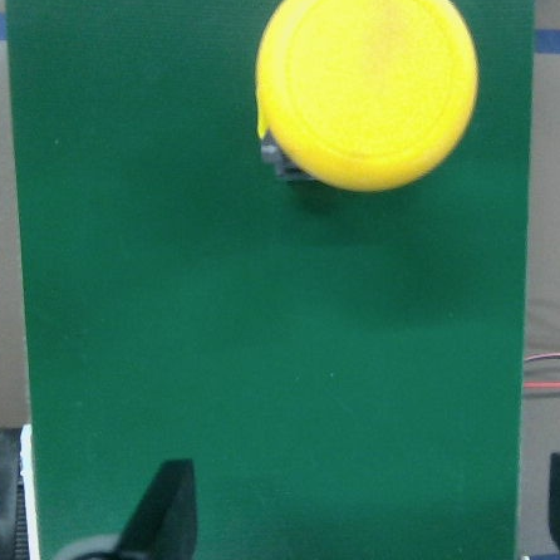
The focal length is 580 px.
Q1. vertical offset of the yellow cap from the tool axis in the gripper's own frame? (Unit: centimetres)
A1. A correction of 10.0 centimeters up.

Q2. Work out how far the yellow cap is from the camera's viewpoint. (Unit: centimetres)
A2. The camera is 11.7 centimeters from the yellow cap.

